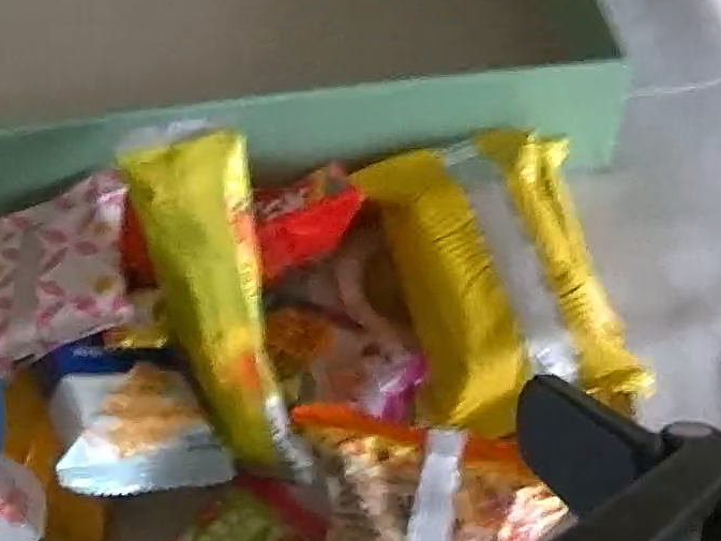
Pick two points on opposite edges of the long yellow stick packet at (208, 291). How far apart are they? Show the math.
Real span ≈ 10.4 cm
Endpoints: (178, 140), (244, 468)
Span in the image = √((244 − 178)² + (468 − 140)²) = 335 px
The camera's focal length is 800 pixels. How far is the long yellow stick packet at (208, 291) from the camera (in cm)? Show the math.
Distance = focal length × real span / span in the image = 800 × 10.4 / 335 = 24.8 cm
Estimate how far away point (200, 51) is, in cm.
38.6
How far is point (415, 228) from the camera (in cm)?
26.0
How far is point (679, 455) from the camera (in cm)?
7.7
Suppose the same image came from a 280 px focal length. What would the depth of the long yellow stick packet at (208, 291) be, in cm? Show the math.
Distance = focal length × real span / span in the image = 280 × 10.4 / 335 = 8.7 cm
